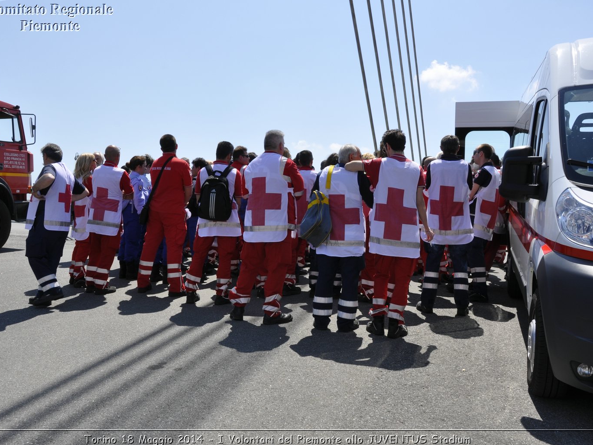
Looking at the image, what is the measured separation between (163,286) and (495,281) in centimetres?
496

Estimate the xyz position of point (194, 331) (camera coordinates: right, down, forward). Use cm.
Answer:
(-99, 106, 540)

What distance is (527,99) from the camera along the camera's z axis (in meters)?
7.15

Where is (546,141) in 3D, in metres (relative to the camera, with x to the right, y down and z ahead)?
(1.90, -0.62, 4.30)

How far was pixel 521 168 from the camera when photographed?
3.85 meters

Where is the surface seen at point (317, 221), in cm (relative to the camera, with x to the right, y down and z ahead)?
(20, -1, 526)

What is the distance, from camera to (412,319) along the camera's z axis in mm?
6034

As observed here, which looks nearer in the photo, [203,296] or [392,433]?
[392,433]

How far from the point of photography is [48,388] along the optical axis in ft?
12.5

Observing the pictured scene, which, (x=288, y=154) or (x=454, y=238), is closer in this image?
(x=454, y=238)

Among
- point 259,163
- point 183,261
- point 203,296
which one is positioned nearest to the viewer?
point 259,163

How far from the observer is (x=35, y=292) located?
7.29 m

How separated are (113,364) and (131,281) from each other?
162 inches

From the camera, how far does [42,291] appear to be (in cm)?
641

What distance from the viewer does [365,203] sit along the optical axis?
17.2ft

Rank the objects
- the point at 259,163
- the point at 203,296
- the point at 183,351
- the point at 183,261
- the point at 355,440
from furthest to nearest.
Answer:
1. the point at 183,261
2. the point at 203,296
3. the point at 259,163
4. the point at 183,351
5. the point at 355,440

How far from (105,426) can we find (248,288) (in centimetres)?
270

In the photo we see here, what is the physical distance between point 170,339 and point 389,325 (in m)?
2.04

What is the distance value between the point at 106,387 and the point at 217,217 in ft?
9.54

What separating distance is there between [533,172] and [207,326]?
11.0 ft

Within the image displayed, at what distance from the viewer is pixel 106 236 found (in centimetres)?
725

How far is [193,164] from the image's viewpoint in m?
9.13

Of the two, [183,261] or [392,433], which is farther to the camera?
[183,261]
